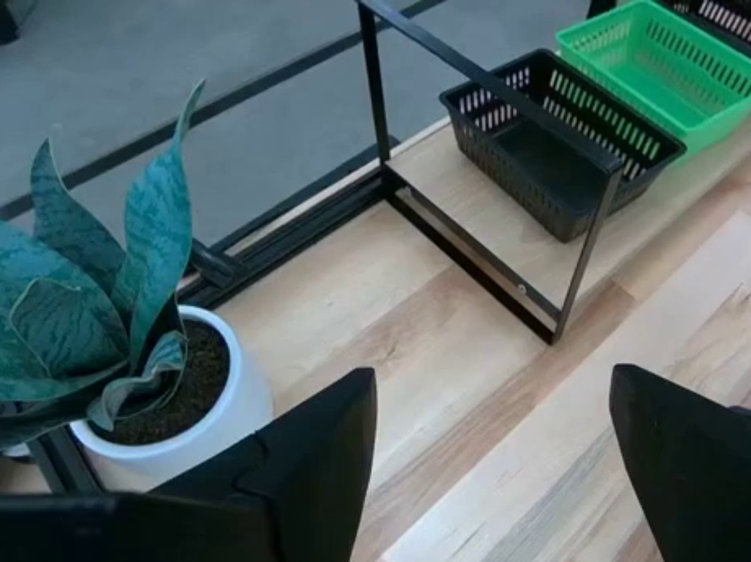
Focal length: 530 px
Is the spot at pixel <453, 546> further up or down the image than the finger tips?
down

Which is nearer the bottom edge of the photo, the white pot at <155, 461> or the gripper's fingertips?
the white pot at <155, 461>

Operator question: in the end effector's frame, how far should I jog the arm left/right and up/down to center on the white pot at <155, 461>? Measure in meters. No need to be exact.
left by 0.17 m and down by 0.13 m

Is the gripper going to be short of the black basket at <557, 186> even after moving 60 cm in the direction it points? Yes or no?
no

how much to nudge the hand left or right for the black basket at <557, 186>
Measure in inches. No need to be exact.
right by 3 in

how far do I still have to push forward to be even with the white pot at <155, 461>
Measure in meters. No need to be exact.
0.14 m

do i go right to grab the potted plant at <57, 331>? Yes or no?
no

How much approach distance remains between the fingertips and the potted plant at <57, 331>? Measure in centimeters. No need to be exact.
10 cm

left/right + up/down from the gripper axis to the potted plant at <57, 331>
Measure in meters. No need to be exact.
left by 0.17 m and down by 0.03 m

